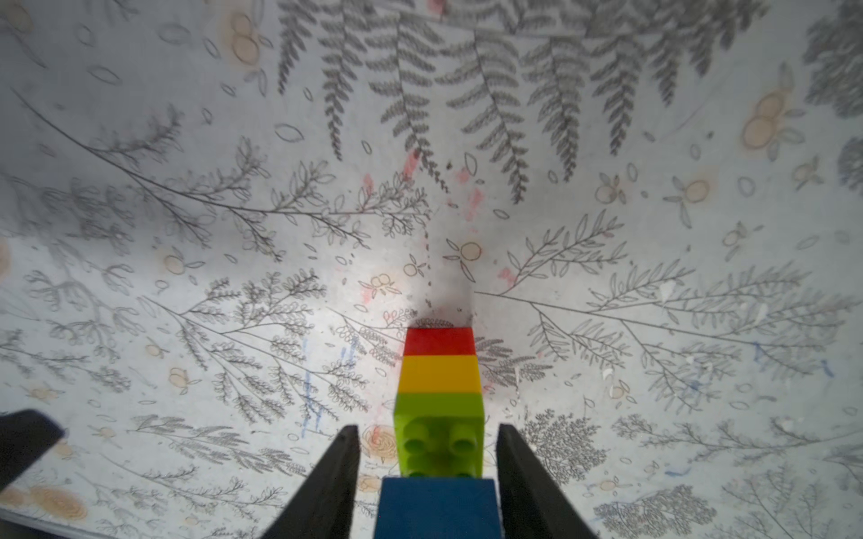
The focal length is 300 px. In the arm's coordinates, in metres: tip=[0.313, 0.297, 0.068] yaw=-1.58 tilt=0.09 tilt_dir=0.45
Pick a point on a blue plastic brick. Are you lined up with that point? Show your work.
Blue plastic brick: at (427, 508)
Where the gripper would land: (429, 441)
Error right in the picture ~ 0.000 m
Error up in the picture ~ -0.002 m
Picture right, in the arm's axes = (cos(yaw), sin(yaw)) = (cos(-1.58), sin(-1.58)) = (-0.009, -1.000)
Picture up, in the arm's axes = (-sin(yaw), cos(yaw)) = (1.000, -0.009)
Move = error right * picture right + error up * picture up = 0.000 * (-0.009, -1.000) + (-0.002) * (1.000, -0.009) = (-0.002, 0.000) m
Target = tip + move = (0.313, 0.297) + (-0.002, 0.000) = (0.311, 0.297) m
Length of the move = sqrt((-0.002)**2 + 0.000**2) = 0.002 m
Lined up (within 0.02 m)? 0.002 < 0.02, so yes
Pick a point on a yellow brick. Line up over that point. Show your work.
Yellow brick: at (429, 373)
Where the gripper would land: (429, 441)
Error right in the picture ~ -0.001 m
Error up in the picture ~ 0.002 m
Picture right, in the arm's axes = (cos(yaw), sin(yaw)) = (cos(-1.58), sin(-1.58)) = (-0.009, -1.000)
Picture up, in the arm's axes = (-sin(yaw), cos(yaw)) = (1.000, -0.009)
Move = error right * picture right + error up * picture up = -0.001 * (-0.009, -1.000) + 0.002 * (1.000, -0.009) = (0.002, 0.001) m
Target = tip + move = (0.313, 0.297) + (0.002, 0.001) = (0.315, 0.298) m
Length of the move = sqrt(0.002**2 + 0.001**2) = 0.002 m
Lined up before moving (within 0.02 m)? 0.002 < 0.02, so yes
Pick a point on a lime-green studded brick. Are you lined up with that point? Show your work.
Lime-green studded brick: at (438, 421)
Where the gripper would land: (429, 441)
Error right in the picture ~ 0.003 m
Error up in the picture ~ -0.001 m
Picture right, in the arm's axes = (cos(yaw), sin(yaw)) = (cos(-1.58), sin(-1.58)) = (-0.009, -1.000)
Picture up, in the arm's axes = (-sin(yaw), cos(yaw)) = (1.000, -0.009)
Move = error right * picture right + error up * picture up = 0.003 * (-0.009, -1.000) + (-0.001) * (1.000, -0.009) = (-0.001, -0.003) m
Target = tip + move = (0.313, 0.297) + (-0.001, -0.003) = (0.312, 0.294) m
Length of the move = sqrt((-0.001)**2 + (-0.003)**2) = 0.003 m
Lined up (within 0.02 m)? 0.003 < 0.02, so yes
